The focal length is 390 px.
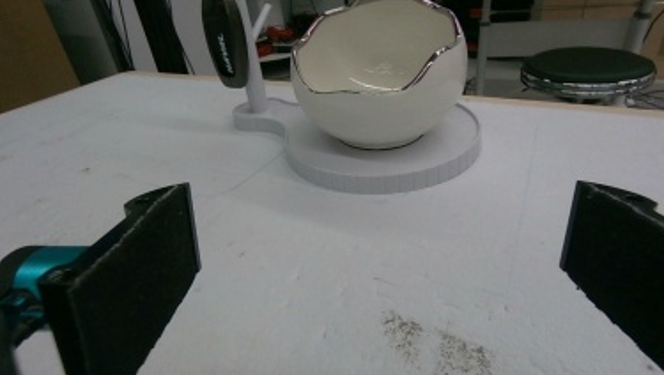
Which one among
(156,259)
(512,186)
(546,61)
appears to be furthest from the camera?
(546,61)

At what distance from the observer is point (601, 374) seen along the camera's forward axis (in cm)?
14.8

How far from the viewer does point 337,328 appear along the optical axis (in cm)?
18.1

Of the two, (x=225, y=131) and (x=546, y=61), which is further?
(x=546, y=61)

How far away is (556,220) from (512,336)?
9.3cm

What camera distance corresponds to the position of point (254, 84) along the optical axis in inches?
14.93

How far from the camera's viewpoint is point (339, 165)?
28.5 centimetres

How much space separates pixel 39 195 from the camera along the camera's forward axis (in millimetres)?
327

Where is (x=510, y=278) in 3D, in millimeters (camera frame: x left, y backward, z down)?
(-91, -194, 46)

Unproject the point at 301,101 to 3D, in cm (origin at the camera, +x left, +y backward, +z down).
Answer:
(2.2, -28.0, -6.3)

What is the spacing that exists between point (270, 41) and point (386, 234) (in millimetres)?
2954

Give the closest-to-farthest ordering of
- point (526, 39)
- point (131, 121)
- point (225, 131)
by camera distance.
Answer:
point (225, 131)
point (131, 121)
point (526, 39)

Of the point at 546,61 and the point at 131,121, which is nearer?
the point at 131,121

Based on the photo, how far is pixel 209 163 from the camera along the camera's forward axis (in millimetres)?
341

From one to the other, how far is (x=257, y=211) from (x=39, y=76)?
71.80 inches

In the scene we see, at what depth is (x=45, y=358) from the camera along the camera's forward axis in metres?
0.187

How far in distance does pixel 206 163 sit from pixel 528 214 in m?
0.259

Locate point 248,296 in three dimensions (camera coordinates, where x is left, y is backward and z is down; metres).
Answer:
(0.044, -0.205, 0.058)

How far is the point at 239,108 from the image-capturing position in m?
0.409

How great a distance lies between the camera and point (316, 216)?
257 millimetres

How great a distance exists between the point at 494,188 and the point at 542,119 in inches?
4.95

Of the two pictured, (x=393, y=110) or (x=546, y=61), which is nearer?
(x=393, y=110)

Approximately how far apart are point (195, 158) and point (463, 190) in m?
0.235
